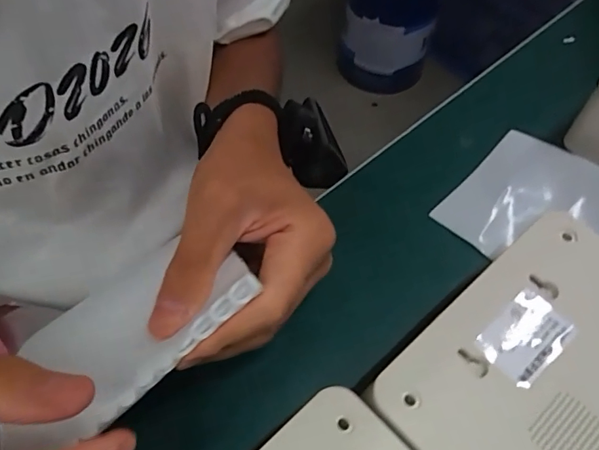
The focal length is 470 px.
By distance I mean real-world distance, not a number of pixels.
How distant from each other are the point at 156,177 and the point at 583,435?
12.94 inches

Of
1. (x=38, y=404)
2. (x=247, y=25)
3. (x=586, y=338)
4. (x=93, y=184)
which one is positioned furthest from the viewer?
(x=247, y=25)

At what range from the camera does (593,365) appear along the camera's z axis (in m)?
0.199

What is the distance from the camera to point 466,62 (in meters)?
1.252

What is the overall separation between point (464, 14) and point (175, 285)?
1.230 metres

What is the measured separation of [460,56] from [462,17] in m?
0.086

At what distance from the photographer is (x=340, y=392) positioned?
0.615 feet

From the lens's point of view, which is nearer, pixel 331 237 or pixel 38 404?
pixel 38 404

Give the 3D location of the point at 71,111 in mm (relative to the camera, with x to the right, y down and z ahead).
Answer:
(-128, -61, 270)

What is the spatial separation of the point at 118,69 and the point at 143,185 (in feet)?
0.337

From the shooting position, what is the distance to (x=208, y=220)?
8.04 inches

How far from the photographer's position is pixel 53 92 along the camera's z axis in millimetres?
254

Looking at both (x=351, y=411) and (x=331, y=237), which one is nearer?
(x=351, y=411)

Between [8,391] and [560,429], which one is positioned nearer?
[8,391]

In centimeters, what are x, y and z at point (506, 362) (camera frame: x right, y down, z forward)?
(8.9, 6.0, 20.1)

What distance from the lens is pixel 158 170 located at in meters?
0.385

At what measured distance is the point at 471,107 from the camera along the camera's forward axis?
1.129 feet

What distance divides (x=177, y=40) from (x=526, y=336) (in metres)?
0.280

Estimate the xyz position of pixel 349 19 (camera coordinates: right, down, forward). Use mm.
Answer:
(118, -488, 1221)

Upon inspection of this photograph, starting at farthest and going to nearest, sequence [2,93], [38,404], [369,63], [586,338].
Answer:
[369,63]
[2,93]
[586,338]
[38,404]

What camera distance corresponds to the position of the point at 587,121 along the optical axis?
0.311 m

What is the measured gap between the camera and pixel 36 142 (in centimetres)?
26.5
